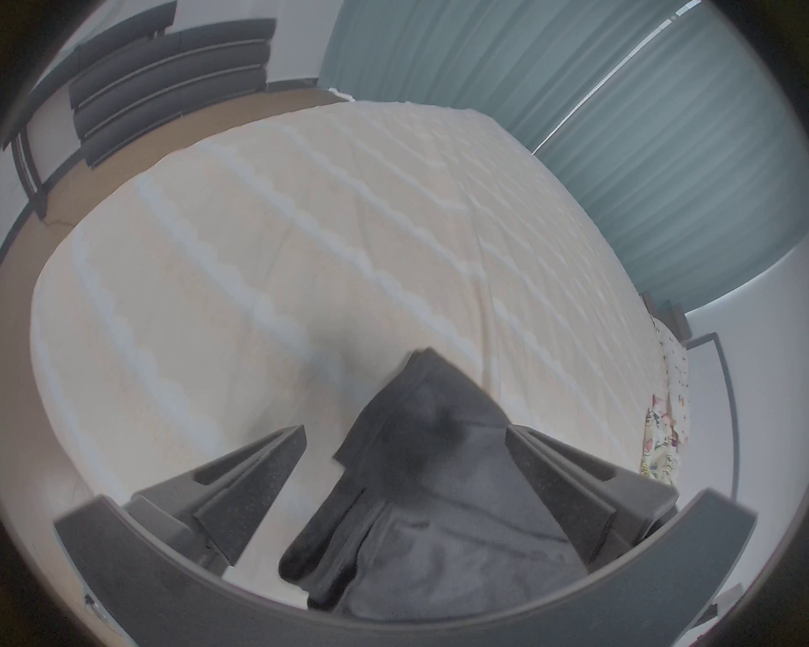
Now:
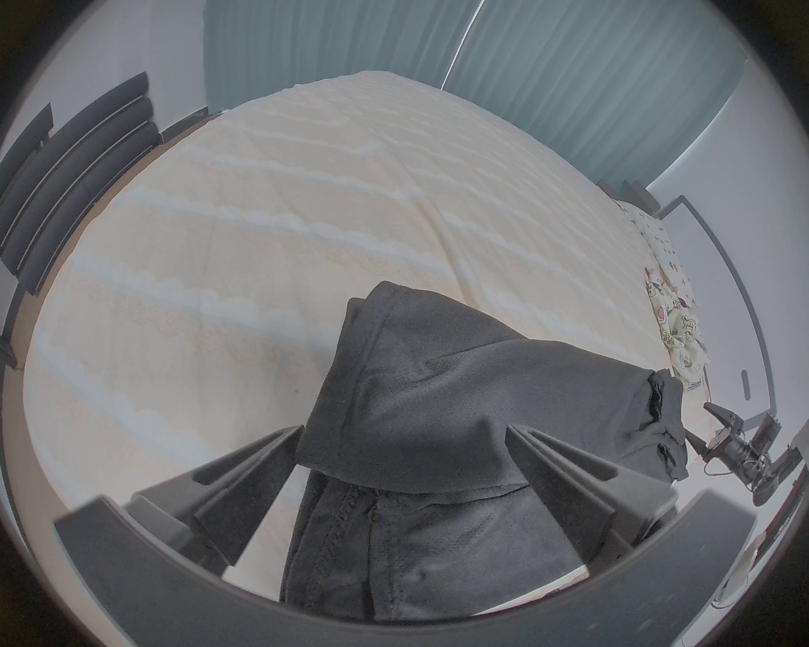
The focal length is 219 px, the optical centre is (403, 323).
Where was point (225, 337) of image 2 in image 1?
[268, 350]
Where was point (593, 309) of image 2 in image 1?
[587, 428]
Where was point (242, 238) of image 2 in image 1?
[313, 256]
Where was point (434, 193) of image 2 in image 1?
[494, 276]
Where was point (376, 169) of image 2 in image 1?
[452, 232]
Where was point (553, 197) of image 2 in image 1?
[596, 304]
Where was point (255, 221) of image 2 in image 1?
[330, 244]
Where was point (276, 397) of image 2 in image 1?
[296, 424]
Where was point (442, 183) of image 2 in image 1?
[504, 267]
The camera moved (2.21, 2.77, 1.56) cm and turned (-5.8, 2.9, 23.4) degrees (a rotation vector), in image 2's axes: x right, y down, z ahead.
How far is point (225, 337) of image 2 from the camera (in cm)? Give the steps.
Match in image 1: (268, 350)
Lens distortion: too large to triangulate
Depth by eye ~ 9.7 cm
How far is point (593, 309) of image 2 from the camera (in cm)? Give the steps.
Match in image 1: (587, 428)
Lens distortion: too large to triangulate
Depth by eye ~ 21.9 cm
